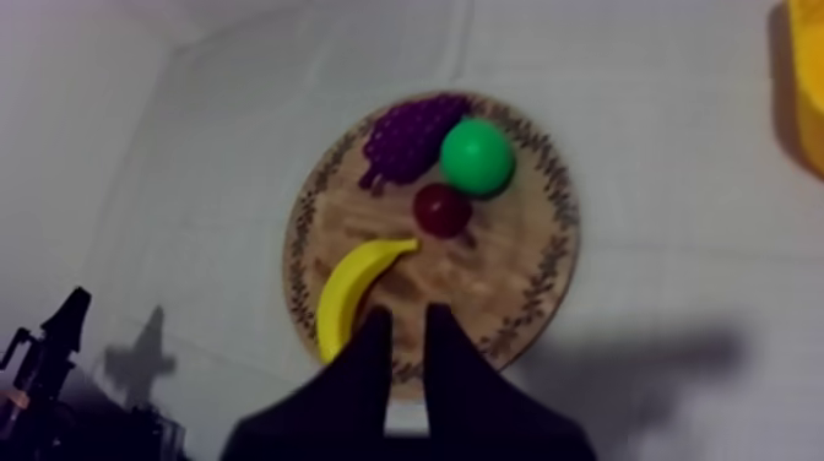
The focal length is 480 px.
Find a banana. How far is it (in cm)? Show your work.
Position in the image: (348, 288)
Edges: (316, 338), (390, 239)
Apparent size = sqrt((390 - 316)^2 + (338 - 239)^2) = 124 px
Real size: about 11.3 cm
Distance from the camera = focal length * real size / apparent size = 480 * 11.3 / 124 = 43.7 cm
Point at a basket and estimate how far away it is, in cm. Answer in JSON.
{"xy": [802, 74], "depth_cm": 25.3}
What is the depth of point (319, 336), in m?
0.417
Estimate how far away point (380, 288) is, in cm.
44.6
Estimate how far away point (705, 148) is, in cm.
36.0
